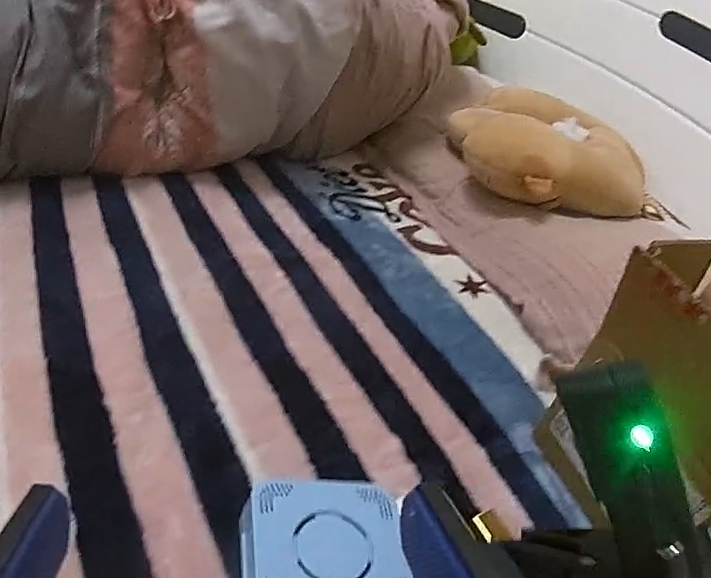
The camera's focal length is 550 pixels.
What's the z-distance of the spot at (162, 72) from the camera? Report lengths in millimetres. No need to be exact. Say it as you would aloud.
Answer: Four hundred eighty-five millimetres
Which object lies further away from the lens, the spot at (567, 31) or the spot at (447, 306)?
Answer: The spot at (567, 31)
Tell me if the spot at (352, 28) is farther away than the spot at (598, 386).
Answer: Yes
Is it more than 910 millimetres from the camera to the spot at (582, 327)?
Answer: No
